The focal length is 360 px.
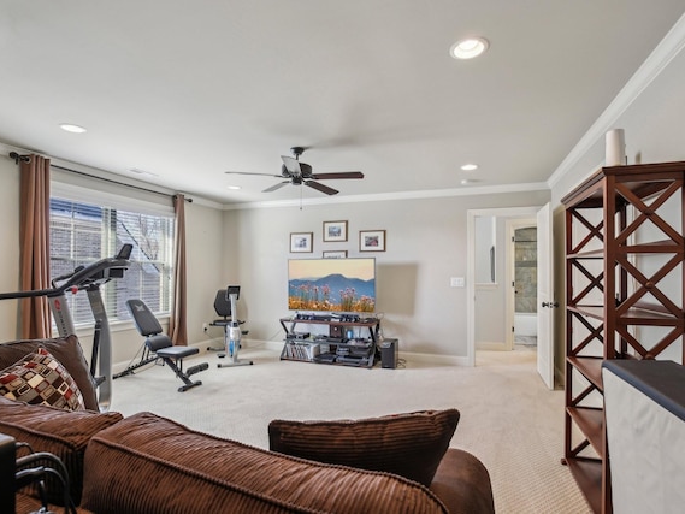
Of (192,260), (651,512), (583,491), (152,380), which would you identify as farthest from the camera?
(192,260)

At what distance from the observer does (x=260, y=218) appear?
5929 mm

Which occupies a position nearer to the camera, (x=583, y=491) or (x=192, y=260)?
(x=583, y=491)

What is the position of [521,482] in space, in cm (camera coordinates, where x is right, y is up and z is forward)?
(107, -134, 215)

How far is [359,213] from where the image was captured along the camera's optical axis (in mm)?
5374

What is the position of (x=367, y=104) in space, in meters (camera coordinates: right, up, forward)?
(0.17, 1.03, 2.40)

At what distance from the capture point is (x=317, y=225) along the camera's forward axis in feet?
18.4

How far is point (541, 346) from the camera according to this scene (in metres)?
4.20

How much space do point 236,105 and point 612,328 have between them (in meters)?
2.49

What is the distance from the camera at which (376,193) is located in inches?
204

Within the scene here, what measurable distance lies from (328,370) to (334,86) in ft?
11.4

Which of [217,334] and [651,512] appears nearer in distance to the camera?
[651,512]

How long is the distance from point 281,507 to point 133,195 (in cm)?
487

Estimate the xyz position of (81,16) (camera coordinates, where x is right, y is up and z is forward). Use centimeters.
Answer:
(-115, 106, 157)

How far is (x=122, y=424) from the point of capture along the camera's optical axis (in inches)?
35.8

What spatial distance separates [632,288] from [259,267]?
4.88 m

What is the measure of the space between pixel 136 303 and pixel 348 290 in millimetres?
2597

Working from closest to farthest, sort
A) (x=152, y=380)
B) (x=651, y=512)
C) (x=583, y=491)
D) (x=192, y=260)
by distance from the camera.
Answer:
1. (x=651, y=512)
2. (x=583, y=491)
3. (x=152, y=380)
4. (x=192, y=260)

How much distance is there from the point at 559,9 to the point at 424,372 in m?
3.85

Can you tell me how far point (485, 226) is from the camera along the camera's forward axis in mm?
6206

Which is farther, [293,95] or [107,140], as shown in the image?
[107,140]

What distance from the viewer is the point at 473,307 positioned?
15.7ft

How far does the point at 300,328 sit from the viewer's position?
5617mm
